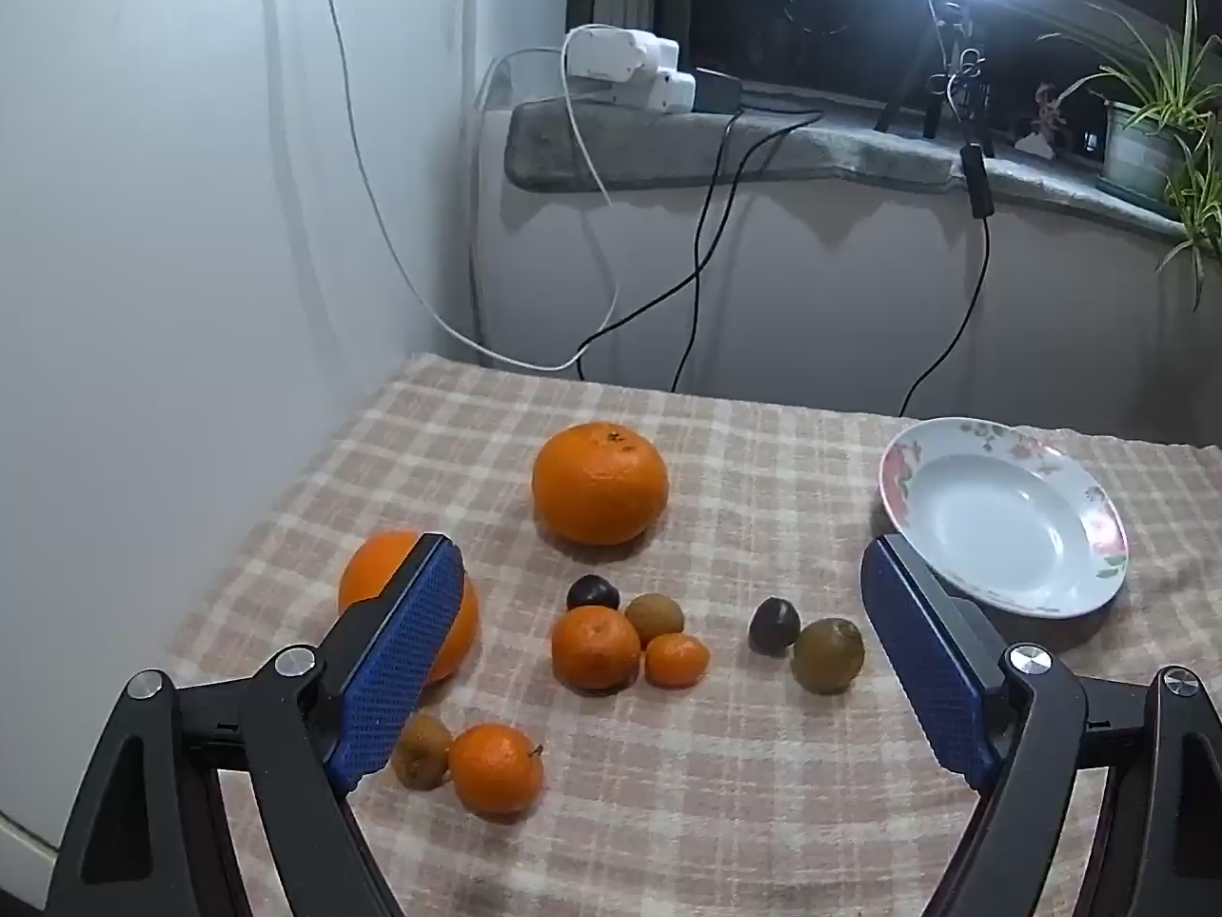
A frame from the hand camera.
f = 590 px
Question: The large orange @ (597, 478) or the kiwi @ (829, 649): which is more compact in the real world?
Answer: The kiwi.

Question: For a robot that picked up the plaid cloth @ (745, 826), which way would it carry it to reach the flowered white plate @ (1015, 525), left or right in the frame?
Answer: Right.

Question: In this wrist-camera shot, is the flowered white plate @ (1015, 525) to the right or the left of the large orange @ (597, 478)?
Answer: Right.

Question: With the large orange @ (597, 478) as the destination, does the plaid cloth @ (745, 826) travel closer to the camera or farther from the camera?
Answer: Farther.

